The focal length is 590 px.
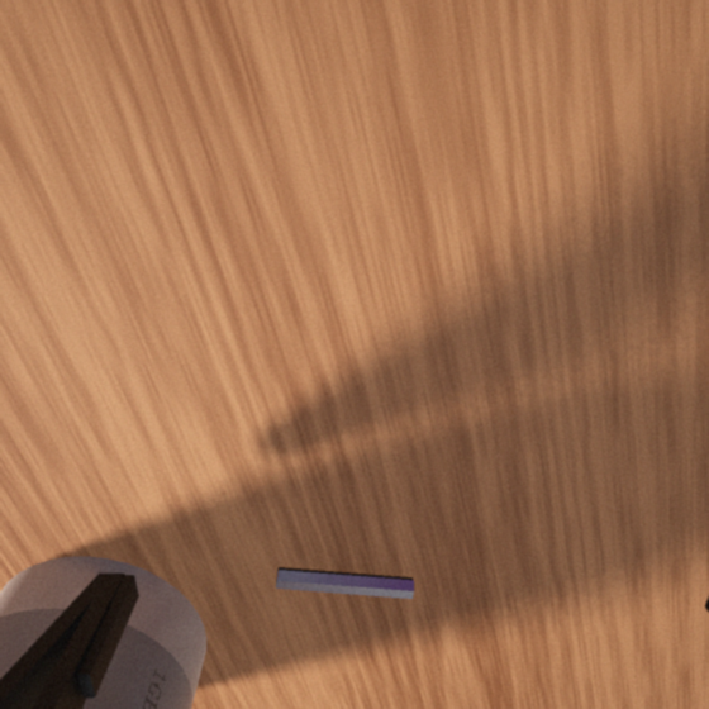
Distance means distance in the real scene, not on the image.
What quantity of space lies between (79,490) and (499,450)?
0.302 ft

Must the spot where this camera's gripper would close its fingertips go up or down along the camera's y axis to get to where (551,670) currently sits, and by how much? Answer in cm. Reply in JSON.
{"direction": "down", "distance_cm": 4.1}

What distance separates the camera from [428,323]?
113 mm

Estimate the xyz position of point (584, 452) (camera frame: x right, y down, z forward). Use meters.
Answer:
(0.049, 0.021, 0.126)

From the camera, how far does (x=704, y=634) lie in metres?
0.151

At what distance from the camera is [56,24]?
9.2 centimetres

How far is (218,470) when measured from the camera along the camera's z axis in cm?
12.8

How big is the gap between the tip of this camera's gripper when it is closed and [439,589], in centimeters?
4.2

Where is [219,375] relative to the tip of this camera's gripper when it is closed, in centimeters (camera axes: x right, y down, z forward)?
(-3.9, -3.8, 1.2)

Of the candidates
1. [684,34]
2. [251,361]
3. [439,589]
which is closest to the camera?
[684,34]

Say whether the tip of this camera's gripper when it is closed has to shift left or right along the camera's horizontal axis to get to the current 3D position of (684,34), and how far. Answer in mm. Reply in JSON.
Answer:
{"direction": "right", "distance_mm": 40}

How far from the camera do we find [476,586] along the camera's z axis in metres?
0.143

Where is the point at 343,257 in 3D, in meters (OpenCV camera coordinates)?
(-0.002, -0.018, 0.108)

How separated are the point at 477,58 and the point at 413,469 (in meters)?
0.080

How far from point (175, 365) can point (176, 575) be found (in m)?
0.057

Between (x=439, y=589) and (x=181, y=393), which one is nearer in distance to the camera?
(x=181, y=393)

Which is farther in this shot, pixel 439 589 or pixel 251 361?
pixel 439 589

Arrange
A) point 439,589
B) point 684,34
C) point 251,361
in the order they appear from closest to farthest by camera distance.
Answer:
point 684,34 → point 251,361 → point 439,589

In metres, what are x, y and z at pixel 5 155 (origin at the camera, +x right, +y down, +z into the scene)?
(-0.059, -0.034, 0.100)

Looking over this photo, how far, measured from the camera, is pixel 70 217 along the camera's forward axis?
105mm

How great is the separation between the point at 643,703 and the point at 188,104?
185 millimetres

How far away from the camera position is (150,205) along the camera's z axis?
0.104 m

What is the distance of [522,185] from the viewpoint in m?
0.102

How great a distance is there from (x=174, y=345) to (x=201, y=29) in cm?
5.5

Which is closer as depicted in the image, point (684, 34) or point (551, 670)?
point (684, 34)

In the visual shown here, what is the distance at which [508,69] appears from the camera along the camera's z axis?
0.094 m

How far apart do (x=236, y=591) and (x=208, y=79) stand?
11.3cm
